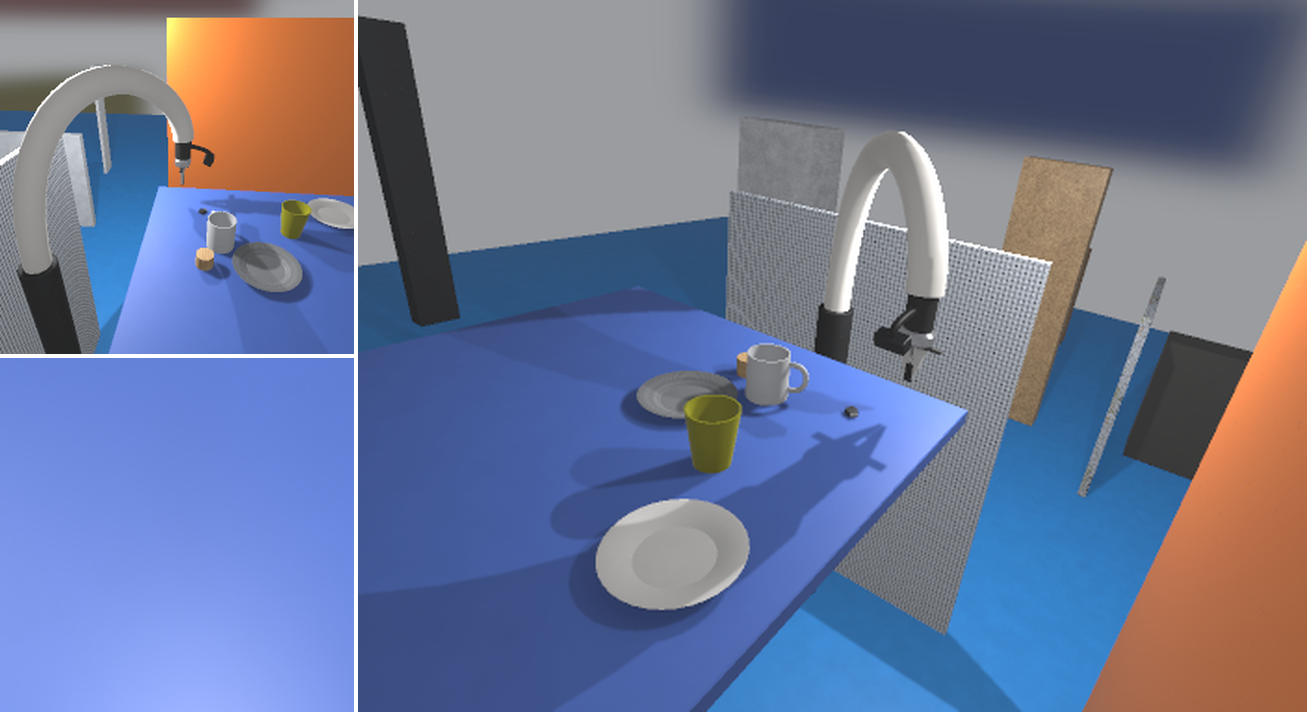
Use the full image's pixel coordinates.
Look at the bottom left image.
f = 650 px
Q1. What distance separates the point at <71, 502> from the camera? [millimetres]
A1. About 156 millimetres from the camera.

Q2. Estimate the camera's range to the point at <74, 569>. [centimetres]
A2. Somewhere near 16.2 centimetres.

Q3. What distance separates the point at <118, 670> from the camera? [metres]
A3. The point at <118, 670> sits about 0.172 metres away.

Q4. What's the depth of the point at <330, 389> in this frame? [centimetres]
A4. 14.6 centimetres from the camera.

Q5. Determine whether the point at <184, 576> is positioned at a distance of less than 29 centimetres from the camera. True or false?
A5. True

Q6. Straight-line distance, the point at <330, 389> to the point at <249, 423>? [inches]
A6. They're about 0.7 inches apart.

